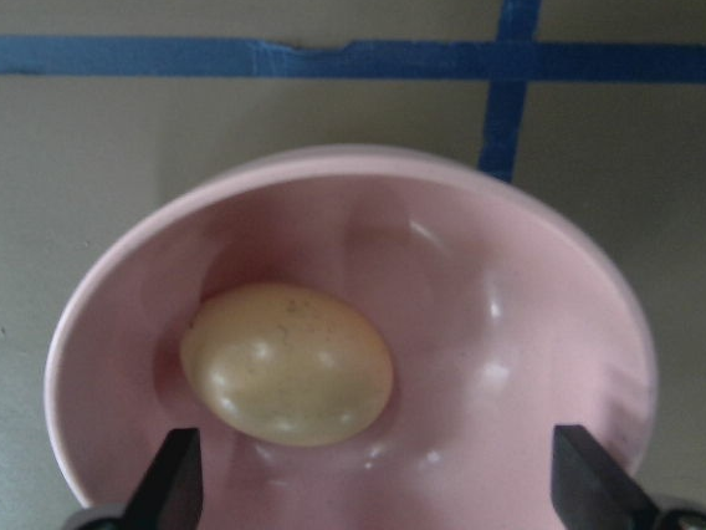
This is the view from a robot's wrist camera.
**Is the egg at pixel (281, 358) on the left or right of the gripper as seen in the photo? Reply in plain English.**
To center on the egg at pixel (281, 358), the arm must translate left.

